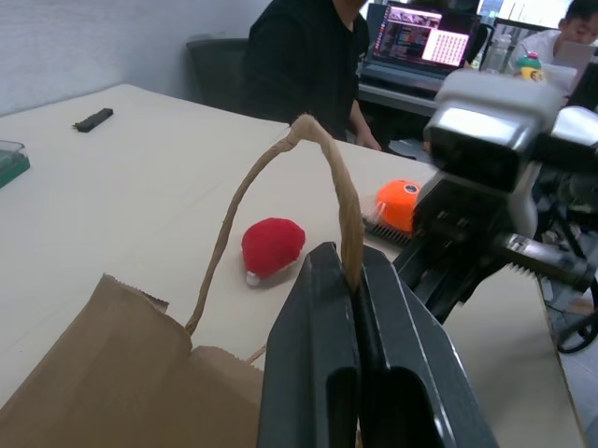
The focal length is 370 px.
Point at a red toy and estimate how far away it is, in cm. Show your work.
Pixel: (273, 243)
Opposite edges: (244, 261), (299, 228)
Size in pixels = √((299 − 244)² + (261 − 228)²) = 64 px
Real size ≈ 6.6 cm
Distance = focal length × real size / size in pixels = 370 × 6.6 / 64 = 38.2 cm
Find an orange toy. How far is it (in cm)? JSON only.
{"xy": [397, 196], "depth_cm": 44.8}
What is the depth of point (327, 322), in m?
0.062
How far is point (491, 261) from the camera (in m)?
0.178
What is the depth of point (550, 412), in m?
0.289
